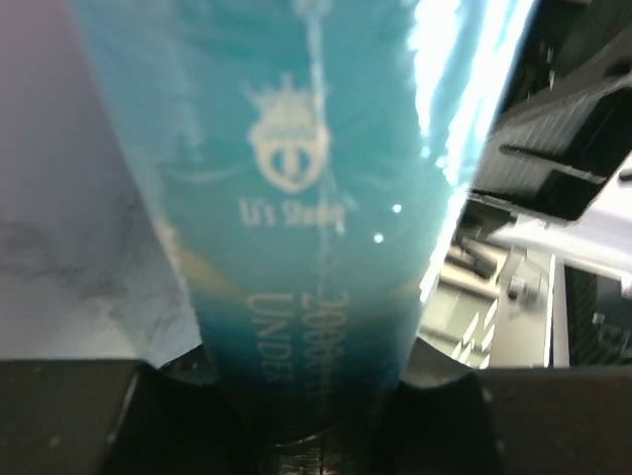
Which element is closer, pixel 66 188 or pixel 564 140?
pixel 66 188

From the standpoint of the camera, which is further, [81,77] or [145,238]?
[145,238]

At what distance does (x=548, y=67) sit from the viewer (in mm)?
208

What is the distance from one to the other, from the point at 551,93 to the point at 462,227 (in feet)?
1.00

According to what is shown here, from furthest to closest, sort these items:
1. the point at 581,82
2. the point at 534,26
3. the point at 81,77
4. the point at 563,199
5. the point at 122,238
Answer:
the point at 534,26
the point at 563,199
the point at 581,82
the point at 122,238
the point at 81,77

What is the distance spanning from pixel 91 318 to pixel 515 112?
0.17 m

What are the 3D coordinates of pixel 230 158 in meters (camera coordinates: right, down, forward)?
(-0.010, -0.010, 0.048)

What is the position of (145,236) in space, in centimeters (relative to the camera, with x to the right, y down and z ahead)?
(-5.2, 0.0, 12.0)

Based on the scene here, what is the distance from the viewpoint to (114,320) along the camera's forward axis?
0.12m

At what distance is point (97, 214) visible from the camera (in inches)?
3.95

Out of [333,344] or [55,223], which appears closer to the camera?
[333,344]

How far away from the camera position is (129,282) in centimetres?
11.9

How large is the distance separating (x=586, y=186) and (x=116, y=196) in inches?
7.26

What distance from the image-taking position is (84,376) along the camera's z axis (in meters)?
0.04

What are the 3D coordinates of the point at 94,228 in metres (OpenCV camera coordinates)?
(-0.056, -0.002, 0.101)

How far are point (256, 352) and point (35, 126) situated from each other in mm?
63

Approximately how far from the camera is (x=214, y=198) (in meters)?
0.05

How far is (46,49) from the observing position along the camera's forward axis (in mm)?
76

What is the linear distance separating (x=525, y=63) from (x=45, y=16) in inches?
9.10

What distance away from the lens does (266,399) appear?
44 millimetres

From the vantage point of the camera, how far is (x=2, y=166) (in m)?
0.07

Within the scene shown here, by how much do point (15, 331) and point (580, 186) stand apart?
207mm

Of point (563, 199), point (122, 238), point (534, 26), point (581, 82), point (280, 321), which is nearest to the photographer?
point (280, 321)
